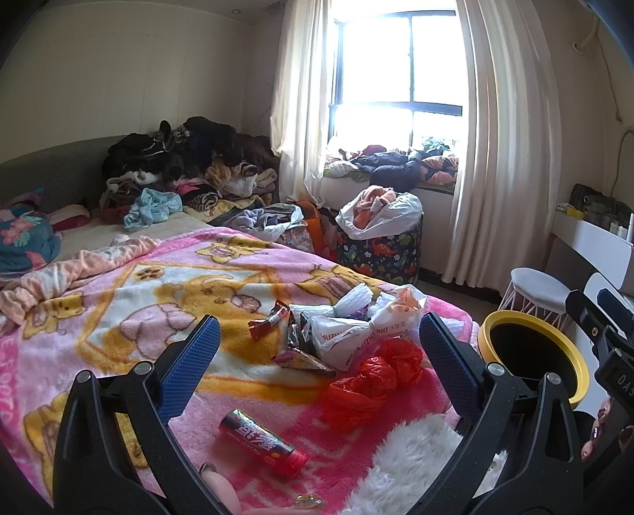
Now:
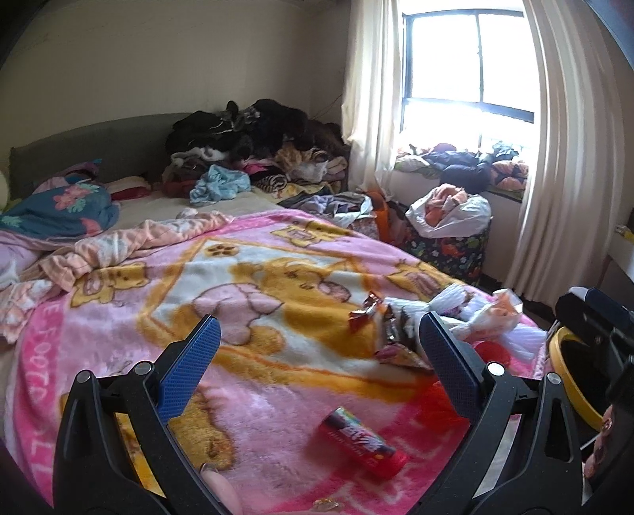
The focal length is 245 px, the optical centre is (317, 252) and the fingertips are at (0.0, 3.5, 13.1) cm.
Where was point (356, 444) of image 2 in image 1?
[252, 443]
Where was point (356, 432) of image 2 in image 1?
[251, 431]
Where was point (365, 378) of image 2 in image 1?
[267, 383]
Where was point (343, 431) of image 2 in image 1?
[238, 430]
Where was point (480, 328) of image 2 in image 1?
[381, 326]
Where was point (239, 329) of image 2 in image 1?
[158, 345]
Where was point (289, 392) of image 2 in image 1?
[198, 398]
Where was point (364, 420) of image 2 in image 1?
[265, 421]
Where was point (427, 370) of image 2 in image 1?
[327, 371]
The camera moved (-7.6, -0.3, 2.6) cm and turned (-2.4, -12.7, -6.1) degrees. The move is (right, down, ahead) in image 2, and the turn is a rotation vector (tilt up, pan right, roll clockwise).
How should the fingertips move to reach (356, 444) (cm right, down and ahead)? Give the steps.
Same point in image 1: (252, 443)
Lens distortion: too large to triangulate
Depth by eye ~ 16.7 cm
Right of the camera ~ 3.6 cm
Down from the camera ~ 17.3 cm
From the fingertips = (right, down, depth) - fingertips = (3.6, 17.3, 16.7) - (0.0, 3.5, 13.1) = (3.6, 13.8, 3.6) cm
Would the fingertips close on that exact spot? no
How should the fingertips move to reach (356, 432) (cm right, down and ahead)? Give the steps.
Same point in image 1: (251, 431)
Lens distortion: too large to triangulate
Depth by eye ~ 17.6 cm
Right of the camera ~ 3.6 cm
Down from the camera ~ 16.4 cm
From the fingertips = (right, down, depth) - fingertips = (3.6, 16.4, 17.6) - (0.0, 3.5, 13.1) = (3.6, 12.9, 4.5) cm
Would the fingertips close on that exact spot? no
